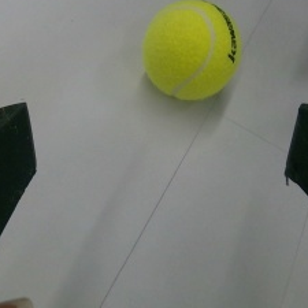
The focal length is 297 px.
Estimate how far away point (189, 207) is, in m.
0.191
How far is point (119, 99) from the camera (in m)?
0.221
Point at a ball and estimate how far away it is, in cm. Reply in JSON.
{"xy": [192, 47], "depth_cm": 17.7}
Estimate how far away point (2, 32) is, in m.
0.235
